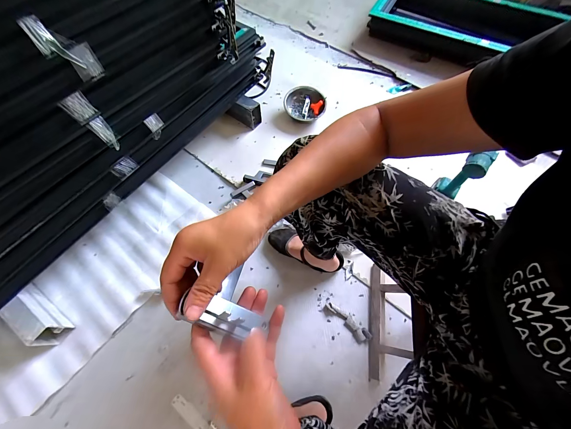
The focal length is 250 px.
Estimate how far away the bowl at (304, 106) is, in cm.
106.7
